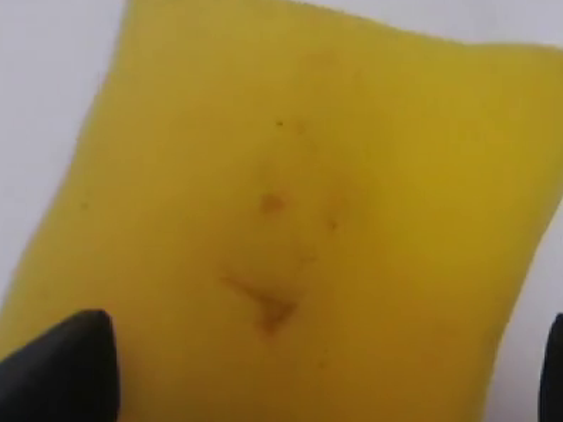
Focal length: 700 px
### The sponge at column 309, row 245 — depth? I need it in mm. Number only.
137

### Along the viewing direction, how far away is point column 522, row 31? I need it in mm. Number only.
197

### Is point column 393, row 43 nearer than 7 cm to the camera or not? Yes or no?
No.

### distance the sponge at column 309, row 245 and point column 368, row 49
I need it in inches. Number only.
1.6

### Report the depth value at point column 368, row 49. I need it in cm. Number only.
14.0

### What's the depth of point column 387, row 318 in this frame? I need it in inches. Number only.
5.3

